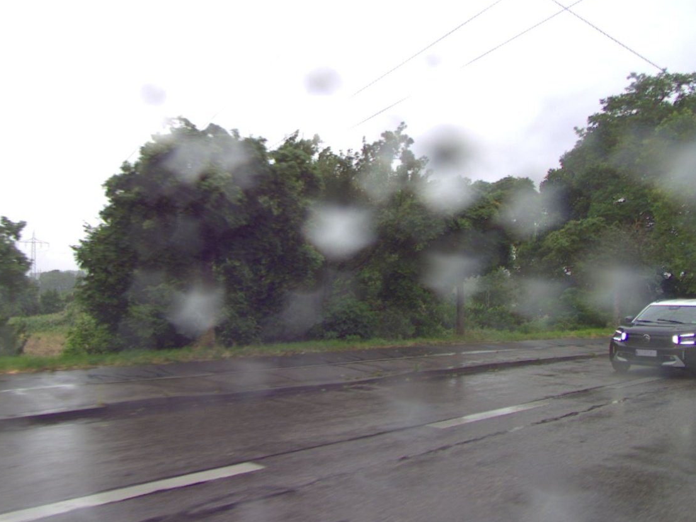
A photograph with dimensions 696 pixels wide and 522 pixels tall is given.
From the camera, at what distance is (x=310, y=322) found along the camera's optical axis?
21304 mm

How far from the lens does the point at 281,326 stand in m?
23.6

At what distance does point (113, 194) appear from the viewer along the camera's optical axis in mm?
12641

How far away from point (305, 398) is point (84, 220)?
464 inches

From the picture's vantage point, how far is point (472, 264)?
20.9 meters

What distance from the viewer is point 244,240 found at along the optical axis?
1415 centimetres

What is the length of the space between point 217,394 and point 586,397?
5881mm

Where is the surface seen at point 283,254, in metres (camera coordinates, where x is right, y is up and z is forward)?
(-1.70, 0.18, 16.18)

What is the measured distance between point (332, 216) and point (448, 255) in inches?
172

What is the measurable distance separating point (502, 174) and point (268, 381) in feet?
42.4

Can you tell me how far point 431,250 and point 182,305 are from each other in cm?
815

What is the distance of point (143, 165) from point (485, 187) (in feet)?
41.3

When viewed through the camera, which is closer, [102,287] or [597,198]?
[102,287]

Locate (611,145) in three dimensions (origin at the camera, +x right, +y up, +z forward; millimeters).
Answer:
(19418, 8282, 52072)

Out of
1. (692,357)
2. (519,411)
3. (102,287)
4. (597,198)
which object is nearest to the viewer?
(519,411)

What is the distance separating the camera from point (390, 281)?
2125 cm

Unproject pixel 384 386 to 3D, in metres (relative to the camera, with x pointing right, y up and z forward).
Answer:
(0.63, -2.14, 11.27)

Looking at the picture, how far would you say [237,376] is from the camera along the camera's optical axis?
10.7 meters

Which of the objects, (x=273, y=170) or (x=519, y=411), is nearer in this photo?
(x=519, y=411)

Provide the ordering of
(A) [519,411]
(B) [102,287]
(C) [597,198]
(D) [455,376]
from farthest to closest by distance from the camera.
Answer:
(C) [597,198], (B) [102,287], (D) [455,376], (A) [519,411]

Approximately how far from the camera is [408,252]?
805 inches

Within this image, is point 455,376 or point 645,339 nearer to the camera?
point 455,376

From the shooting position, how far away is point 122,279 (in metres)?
18.6
